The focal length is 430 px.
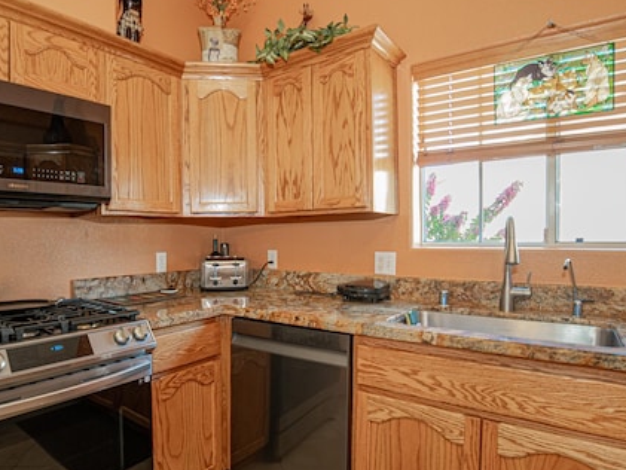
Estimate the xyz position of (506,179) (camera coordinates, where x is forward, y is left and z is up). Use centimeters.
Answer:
(226, -93, 27)

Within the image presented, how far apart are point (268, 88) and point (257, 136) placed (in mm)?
267

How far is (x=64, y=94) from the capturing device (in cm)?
175

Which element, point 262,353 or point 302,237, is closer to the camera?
point 262,353

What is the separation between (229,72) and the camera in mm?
2398

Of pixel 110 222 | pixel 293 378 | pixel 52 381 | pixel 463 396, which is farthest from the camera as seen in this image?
pixel 110 222

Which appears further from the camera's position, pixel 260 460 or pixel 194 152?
pixel 194 152

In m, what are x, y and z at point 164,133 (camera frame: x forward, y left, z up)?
(2.22, 0.80, 0.55)

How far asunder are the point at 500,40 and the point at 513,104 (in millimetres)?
304

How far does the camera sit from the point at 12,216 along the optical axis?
6.01 feet

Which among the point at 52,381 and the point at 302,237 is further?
the point at 302,237

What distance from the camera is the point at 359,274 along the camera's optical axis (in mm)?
2498

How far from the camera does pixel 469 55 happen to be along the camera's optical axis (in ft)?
7.39

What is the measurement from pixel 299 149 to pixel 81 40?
3.81ft

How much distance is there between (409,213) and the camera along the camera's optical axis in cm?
238

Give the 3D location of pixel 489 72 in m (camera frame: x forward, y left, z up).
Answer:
(2.25, -0.84, 0.79)

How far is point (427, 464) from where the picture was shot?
161cm

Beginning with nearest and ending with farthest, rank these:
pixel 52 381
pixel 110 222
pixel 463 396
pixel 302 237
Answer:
pixel 52 381 < pixel 463 396 < pixel 110 222 < pixel 302 237

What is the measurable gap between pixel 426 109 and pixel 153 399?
6.48 ft

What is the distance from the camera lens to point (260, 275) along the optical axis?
2.80 meters

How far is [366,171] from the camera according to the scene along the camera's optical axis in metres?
2.14

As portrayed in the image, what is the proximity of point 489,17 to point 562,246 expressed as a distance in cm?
113

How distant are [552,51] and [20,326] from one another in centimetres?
246
